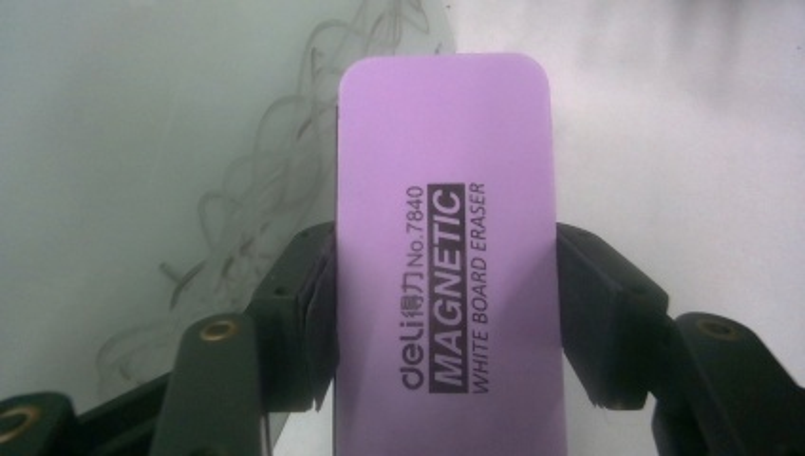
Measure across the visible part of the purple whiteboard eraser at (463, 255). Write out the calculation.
Real size ~ 4.2 cm
Endpoints: (338, 255), (555, 255)
Size in the image = 555 - 338 = 217 px
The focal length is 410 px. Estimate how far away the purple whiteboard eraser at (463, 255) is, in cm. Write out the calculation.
Distance from the camera = focal length * real size / size in the image = 410 * 4.2 / 217 = 7.9 cm
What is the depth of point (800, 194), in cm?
18.2
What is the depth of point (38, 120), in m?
0.077
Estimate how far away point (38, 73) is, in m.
0.076
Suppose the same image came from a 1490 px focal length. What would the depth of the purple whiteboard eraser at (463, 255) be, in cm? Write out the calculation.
Distance from the camera = focal length * real size / size in the image = 1490 * 4.2 / 217 = 28.8 cm
